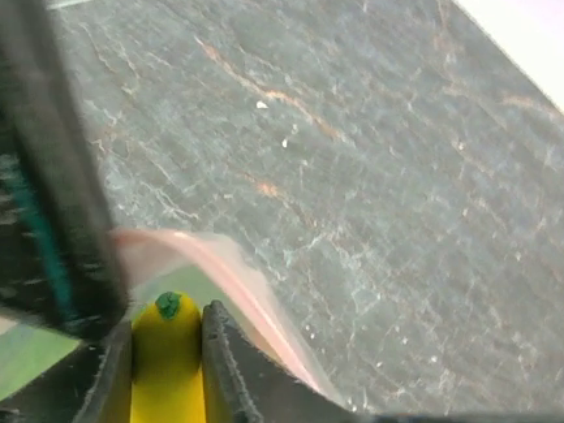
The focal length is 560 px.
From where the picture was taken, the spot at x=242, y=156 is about 51.1 centimeters away.
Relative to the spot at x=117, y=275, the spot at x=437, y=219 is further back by 44.3 centimeters.
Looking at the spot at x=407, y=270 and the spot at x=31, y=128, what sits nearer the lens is the spot at x=31, y=128.
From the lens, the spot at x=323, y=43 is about 62.2 centimeters away.
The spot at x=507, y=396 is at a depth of 47.1 centimeters.
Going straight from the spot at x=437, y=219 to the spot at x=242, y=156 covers 18.5 centimeters.
